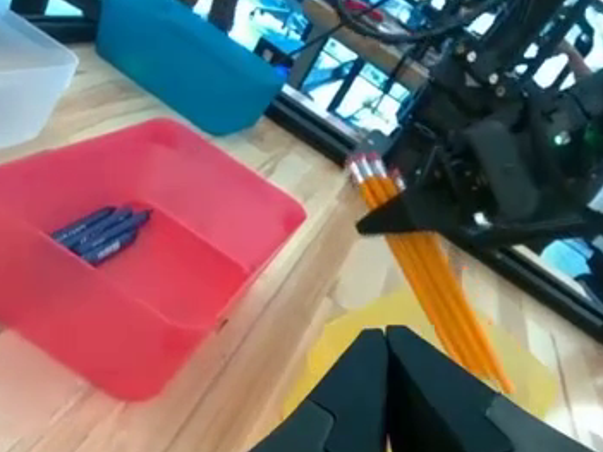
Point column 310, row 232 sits 537 mm from the camera.
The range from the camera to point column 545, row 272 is 769 mm.
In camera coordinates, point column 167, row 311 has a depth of 350 mm.
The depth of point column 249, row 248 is 425 mm.
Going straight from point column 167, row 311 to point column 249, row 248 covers 95 mm.
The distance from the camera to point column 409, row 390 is 81 mm.
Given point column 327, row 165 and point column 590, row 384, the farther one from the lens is point column 327, row 165.
